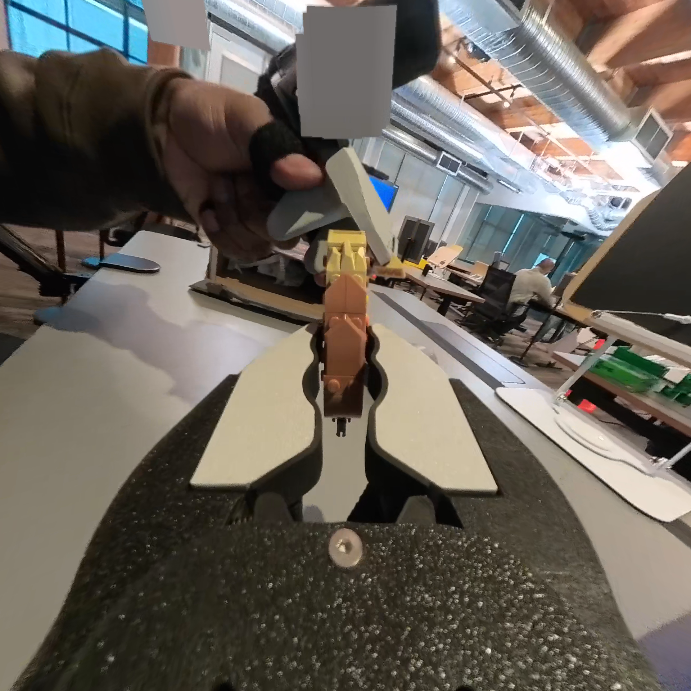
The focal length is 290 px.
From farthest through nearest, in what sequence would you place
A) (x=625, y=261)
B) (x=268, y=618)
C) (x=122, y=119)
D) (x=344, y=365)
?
(x=625, y=261), (x=122, y=119), (x=344, y=365), (x=268, y=618)

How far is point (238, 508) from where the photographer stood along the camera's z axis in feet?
0.199

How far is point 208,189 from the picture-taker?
19.4 cm

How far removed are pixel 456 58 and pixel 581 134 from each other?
1.830 m

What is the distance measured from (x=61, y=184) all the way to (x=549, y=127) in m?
6.039

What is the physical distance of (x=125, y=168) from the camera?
19.1cm

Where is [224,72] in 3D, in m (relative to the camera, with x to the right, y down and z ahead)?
(-1.863, -4.193, 4.459)

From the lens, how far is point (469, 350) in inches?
24.91

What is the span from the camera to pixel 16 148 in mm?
187

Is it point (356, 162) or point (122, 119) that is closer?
point (356, 162)

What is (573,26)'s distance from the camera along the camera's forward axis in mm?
2928

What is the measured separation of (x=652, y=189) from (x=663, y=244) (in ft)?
18.240

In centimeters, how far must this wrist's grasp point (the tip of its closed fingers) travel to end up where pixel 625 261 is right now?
54.2

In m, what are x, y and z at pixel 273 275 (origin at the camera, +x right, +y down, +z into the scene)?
(-0.148, -0.143, 0.596)

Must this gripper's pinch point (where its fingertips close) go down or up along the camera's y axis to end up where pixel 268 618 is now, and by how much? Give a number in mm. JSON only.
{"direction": "down", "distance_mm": 48}

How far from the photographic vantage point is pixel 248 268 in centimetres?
58.2

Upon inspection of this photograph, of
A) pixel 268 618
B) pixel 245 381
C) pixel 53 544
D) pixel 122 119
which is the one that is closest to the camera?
pixel 268 618

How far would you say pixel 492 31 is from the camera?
226.8cm

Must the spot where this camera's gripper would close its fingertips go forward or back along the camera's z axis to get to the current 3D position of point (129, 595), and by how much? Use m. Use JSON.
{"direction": "back", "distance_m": 0.101}

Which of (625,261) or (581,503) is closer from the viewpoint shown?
(581,503)

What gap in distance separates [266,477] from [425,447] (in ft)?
0.126

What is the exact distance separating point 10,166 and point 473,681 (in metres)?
0.330

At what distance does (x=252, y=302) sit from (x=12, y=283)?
2.179 meters

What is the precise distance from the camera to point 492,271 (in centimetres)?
382.4

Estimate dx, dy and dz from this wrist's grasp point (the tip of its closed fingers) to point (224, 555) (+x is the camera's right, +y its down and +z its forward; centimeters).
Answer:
(-2.0, 4.3, -9.6)

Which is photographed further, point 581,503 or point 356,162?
point 581,503

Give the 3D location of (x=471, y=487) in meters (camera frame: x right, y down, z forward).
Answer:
(0.028, 0.031, 0.064)
